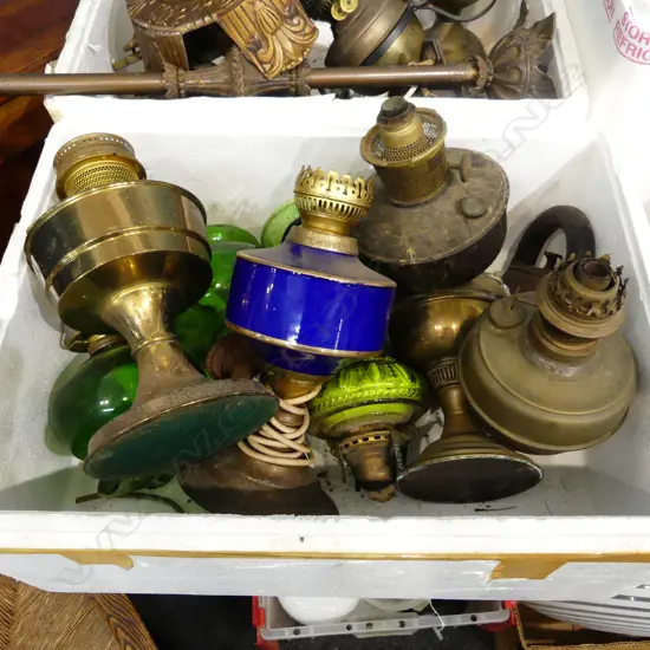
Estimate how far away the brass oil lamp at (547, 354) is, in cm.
58.6
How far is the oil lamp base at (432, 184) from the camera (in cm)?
64.5
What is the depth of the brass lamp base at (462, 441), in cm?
68.8
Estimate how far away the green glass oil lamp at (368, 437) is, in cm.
67.2
